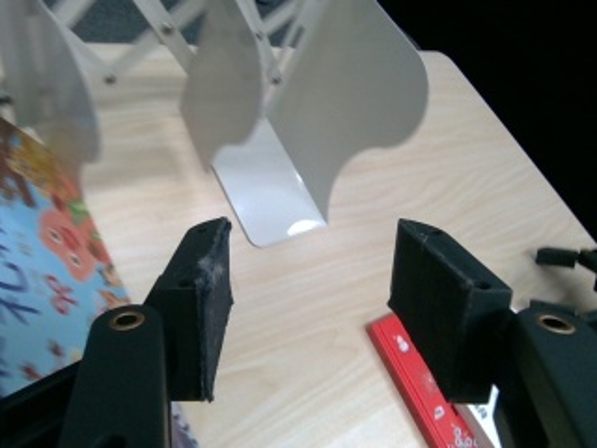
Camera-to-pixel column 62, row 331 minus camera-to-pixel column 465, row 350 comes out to 10.9 cm.
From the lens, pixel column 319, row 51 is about 34.6 cm away.
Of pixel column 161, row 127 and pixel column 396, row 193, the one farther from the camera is pixel column 396, row 193.
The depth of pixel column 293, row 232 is 37.4 cm.
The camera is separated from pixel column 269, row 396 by 29.2 cm.
